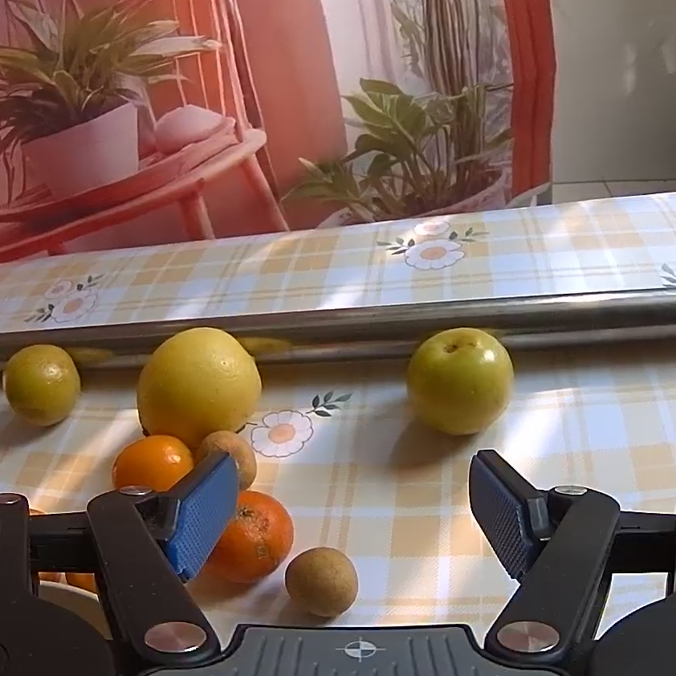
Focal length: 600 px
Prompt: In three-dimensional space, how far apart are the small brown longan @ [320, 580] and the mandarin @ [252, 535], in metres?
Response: 0.032 metres

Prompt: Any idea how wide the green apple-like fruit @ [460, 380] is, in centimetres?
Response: 4.6 centimetres

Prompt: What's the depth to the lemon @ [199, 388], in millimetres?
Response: 262 millimetres

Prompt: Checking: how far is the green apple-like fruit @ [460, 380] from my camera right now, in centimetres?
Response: 24.7 centimetres

